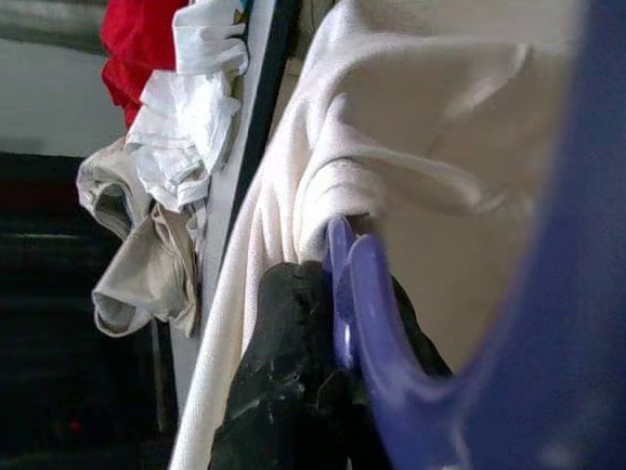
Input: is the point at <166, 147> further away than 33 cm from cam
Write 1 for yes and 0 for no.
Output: 1
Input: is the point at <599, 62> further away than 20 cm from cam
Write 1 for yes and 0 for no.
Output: 0
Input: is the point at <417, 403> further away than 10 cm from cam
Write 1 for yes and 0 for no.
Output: 0
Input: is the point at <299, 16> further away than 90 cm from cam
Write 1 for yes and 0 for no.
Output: 0
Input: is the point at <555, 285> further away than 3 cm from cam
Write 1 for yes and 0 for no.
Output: 1
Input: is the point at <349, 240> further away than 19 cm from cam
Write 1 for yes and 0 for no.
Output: 0
